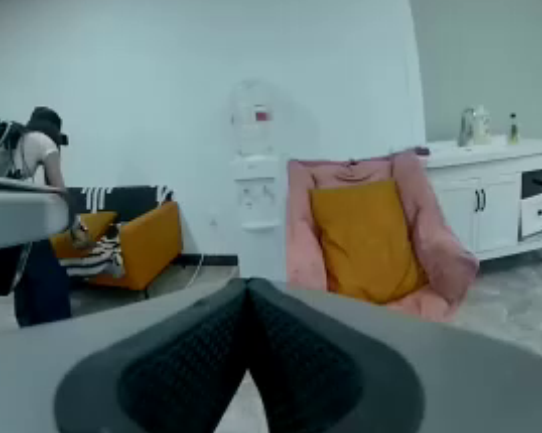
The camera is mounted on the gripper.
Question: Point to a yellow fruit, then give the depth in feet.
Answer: not found

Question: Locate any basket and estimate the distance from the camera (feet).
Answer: basket not visible

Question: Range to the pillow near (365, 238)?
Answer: 4.0 ft

